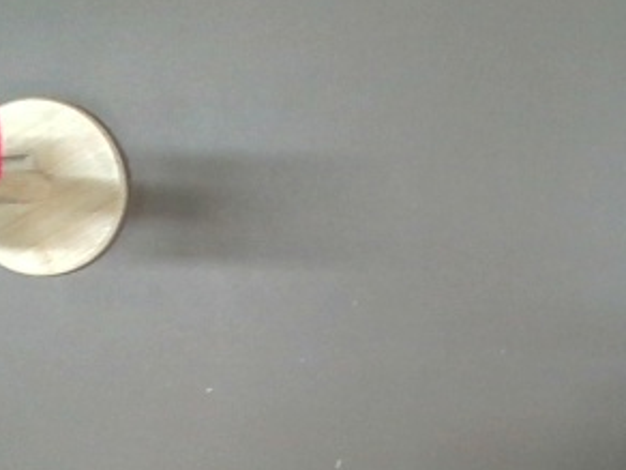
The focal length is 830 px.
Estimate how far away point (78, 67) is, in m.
0.588
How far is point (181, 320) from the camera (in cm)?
60.7
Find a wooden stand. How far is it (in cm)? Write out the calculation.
Position in the image: (50, 215)
Opposite edges: (23, 273), (77, 110)
Size in the image = √((77 − 23)² + (273 − 110)²) = 172 px
Real size ≈ 12.2 cm
Depth = focal length × real size / size in the image = 830 × 12.2 / 172 = 58.9 cm
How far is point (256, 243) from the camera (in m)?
0.596
